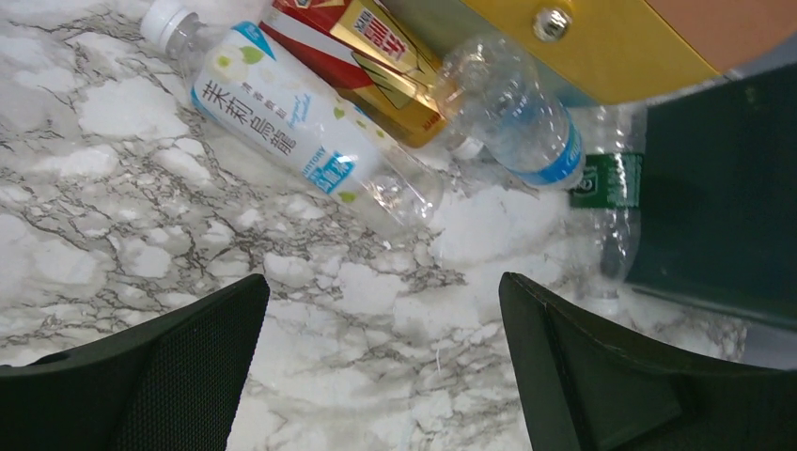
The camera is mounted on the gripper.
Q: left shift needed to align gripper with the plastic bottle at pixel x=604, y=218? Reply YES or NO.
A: NO
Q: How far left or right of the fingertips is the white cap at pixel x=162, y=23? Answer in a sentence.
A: To be in line with the white cap at pixel x=162, y=23, the fingertips should slide 13.0 cm to the left.
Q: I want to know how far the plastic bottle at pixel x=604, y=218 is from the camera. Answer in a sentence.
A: The distance from the camera to the plastic bottle at pixel x=604, y=218 comes out to 40.4 cm.
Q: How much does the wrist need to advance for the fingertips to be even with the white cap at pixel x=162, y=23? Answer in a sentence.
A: The approach-axis offset between the TCP and the white cap at pixel x=162, y=23 is 16.0 cm.
